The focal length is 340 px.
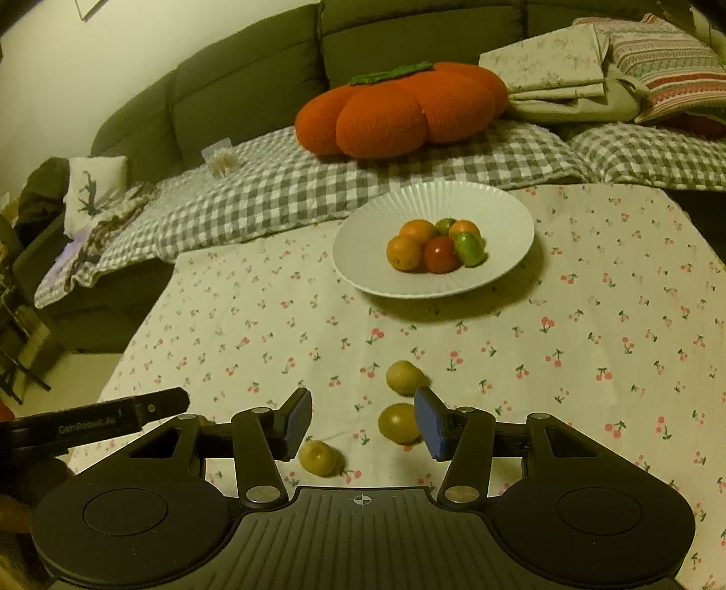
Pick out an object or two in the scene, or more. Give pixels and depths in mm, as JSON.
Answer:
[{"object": "orange pumpkin cushion", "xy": [399, 111], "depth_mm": 390}, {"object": "dark green sofa", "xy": [254, 82], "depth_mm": 813}, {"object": "white ribbed plate", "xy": [498, 218], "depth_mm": 338}]

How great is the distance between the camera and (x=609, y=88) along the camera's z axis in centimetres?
37.1

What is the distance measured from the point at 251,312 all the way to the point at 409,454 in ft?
0.838

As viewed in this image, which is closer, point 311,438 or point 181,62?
point 311,438

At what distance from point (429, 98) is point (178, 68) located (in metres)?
1.115

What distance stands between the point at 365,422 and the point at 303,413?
0.143 m

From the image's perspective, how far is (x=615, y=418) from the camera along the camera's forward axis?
7.25 inches

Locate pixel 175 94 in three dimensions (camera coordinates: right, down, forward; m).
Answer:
(-0.675, -0.785, 0.882)

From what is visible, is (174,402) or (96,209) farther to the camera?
(96,209)

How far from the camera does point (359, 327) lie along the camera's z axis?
0.319 m

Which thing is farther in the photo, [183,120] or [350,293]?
[183,120]

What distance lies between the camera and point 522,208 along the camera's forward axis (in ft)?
1.043

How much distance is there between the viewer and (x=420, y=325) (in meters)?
0.300

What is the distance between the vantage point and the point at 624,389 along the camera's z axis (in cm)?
19.4

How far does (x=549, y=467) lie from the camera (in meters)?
0.060

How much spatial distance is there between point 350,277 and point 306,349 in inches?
3.14

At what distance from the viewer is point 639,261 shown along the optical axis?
0.880 ft

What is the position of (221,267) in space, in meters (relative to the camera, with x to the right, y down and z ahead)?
(-0.223, -0.073, 0.493)
